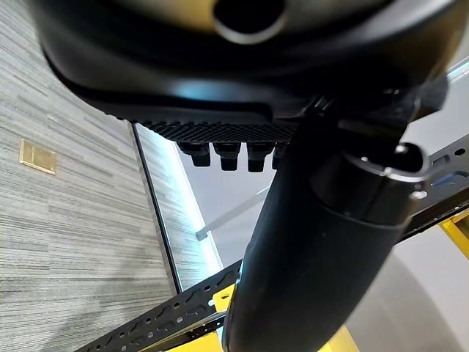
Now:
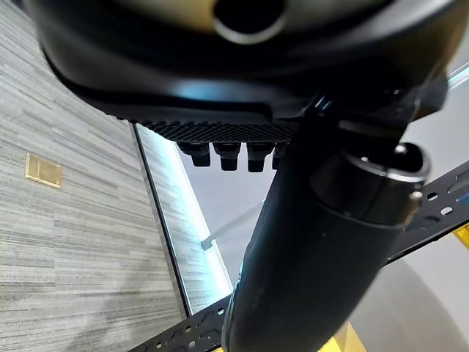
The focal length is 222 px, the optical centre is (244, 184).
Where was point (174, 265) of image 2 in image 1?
[169, 254]
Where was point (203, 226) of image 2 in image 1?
[198, 217]
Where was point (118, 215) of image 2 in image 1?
[113, 203]
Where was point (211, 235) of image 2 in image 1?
[206, 226]
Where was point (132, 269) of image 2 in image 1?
[126, 256]
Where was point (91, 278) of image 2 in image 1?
[85, 263]
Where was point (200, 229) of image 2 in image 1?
[195, 220]
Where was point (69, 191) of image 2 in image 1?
[64, 177]
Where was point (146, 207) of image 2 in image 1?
[141, 197]
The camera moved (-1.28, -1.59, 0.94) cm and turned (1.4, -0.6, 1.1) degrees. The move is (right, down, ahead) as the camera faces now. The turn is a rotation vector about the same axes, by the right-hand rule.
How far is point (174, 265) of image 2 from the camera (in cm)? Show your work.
In image 1: (169, 254)
Lens distortion: small
Without the rotation = (169, 254) rotated by (-1.4, 0.6, -1.1) degrees = (172, 261)
Parallax in y = 261 - 265 = -4 px, too small to triangulate
Estimated depth ≈ 104.8 cm
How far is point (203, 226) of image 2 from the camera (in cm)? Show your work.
In image 1: (198, 217)
Lens distortion: small
Without the rotation = (198, 217) rotated by (-1.4, 0.6, -1.1) degrees = (201, 223)
Parallax in y = 223 - 226 = -3 px, too small to triangulate
Estimated depth ≈ 141.0 cm
